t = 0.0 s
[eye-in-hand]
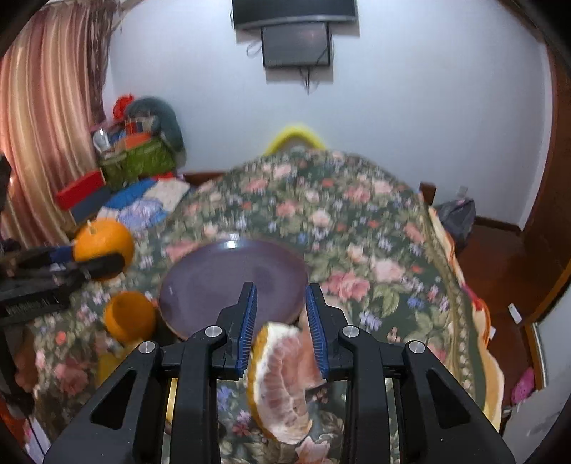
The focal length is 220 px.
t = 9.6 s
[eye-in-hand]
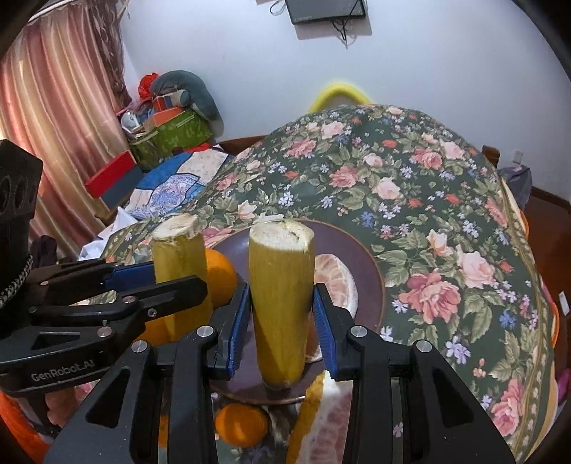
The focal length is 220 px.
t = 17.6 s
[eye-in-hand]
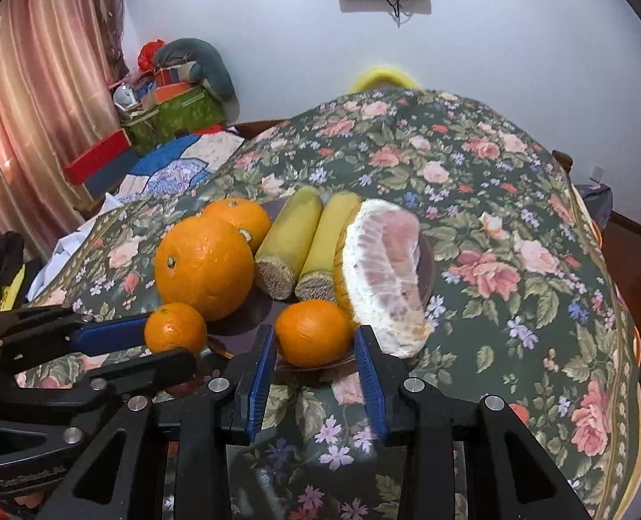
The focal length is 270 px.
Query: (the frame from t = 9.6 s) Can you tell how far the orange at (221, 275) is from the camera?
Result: roughly 18.5 cm
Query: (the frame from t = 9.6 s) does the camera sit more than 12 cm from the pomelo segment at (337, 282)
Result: yes
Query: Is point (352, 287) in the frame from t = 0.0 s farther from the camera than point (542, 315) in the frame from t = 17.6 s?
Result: yes
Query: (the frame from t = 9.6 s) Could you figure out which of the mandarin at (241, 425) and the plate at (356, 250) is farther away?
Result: the plate
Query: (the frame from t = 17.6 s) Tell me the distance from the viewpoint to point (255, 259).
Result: roughly 17.7 cm
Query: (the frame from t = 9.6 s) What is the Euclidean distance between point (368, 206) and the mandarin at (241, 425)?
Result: roughly 27.8 cm
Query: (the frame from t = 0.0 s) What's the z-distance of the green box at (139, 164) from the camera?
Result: roughly 125.3 cm
